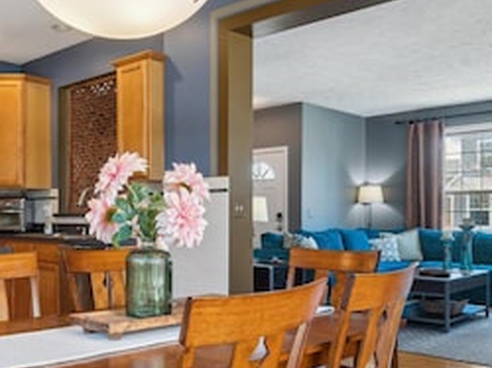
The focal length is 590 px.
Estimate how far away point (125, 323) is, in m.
1.754
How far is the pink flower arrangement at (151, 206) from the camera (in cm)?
172.7
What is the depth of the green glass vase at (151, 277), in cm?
181.8
